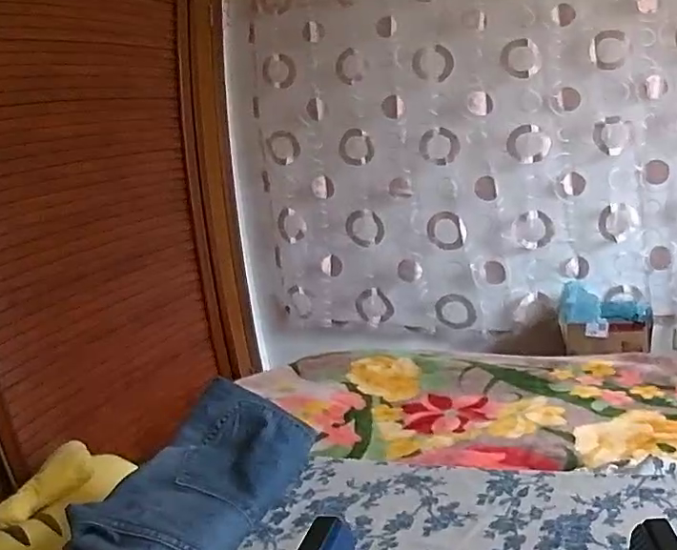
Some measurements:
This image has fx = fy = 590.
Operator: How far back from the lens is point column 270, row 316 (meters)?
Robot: 2.55
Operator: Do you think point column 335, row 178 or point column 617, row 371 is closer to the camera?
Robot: point column 617, row 371
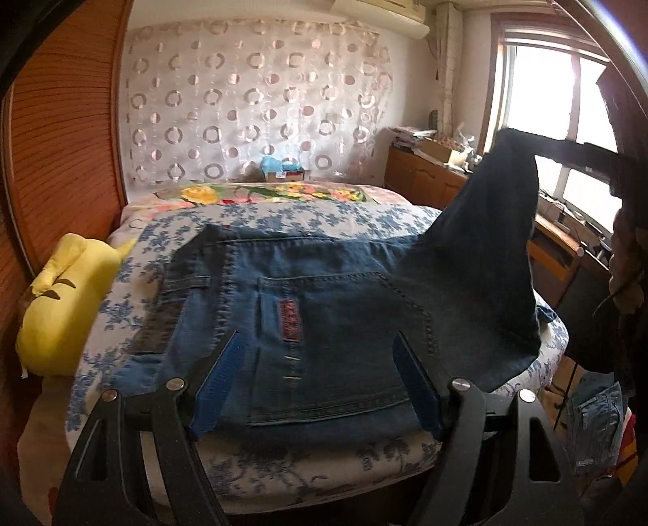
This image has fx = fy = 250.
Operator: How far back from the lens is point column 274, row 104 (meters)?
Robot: 1.66
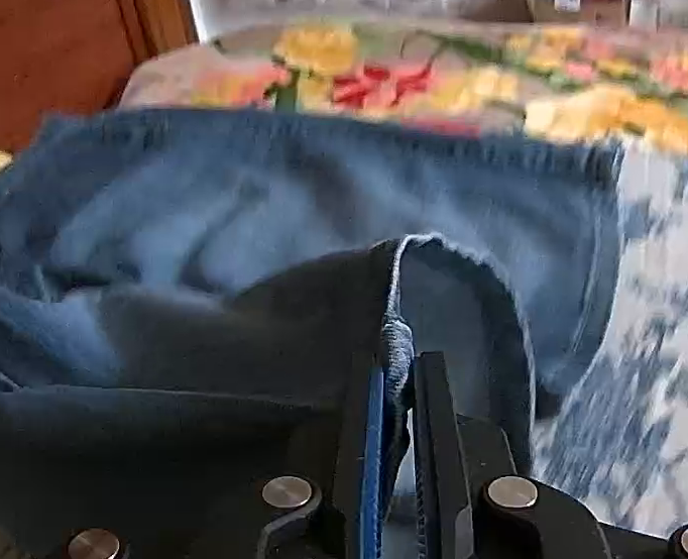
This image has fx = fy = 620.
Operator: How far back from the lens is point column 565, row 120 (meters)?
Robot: 0.93
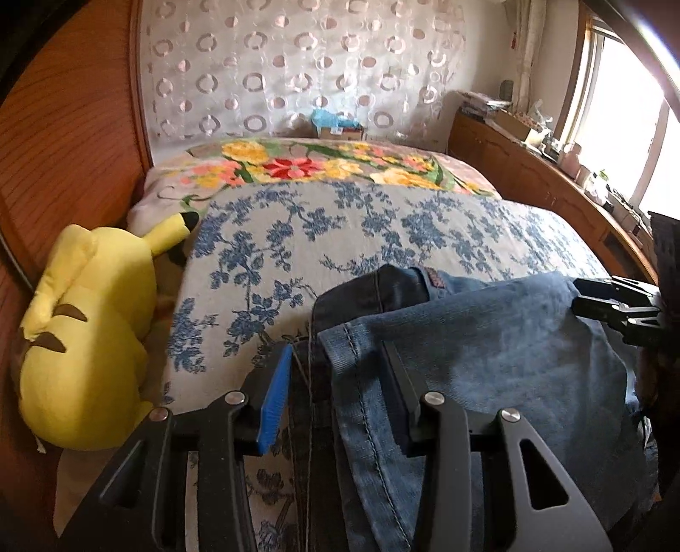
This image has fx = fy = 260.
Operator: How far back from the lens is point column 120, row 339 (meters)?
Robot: 0.28
